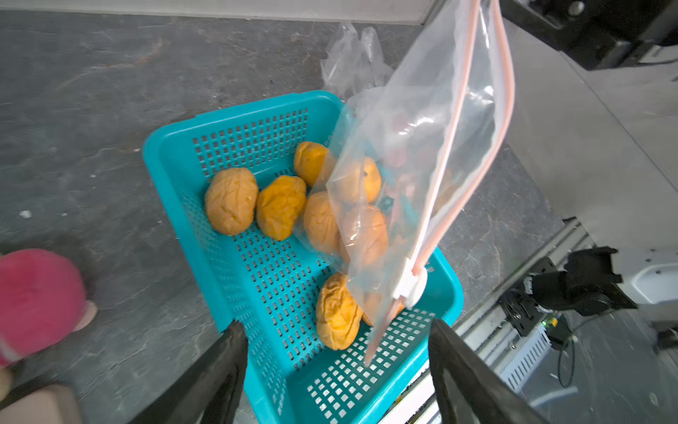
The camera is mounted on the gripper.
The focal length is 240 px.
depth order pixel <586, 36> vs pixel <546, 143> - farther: pixel <546, 143>
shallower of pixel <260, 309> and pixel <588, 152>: pixel <260, 309>
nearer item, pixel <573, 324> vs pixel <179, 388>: pixel <179, 388>
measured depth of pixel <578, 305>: 398 millimeters
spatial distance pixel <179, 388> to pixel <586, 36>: 282 millimeters
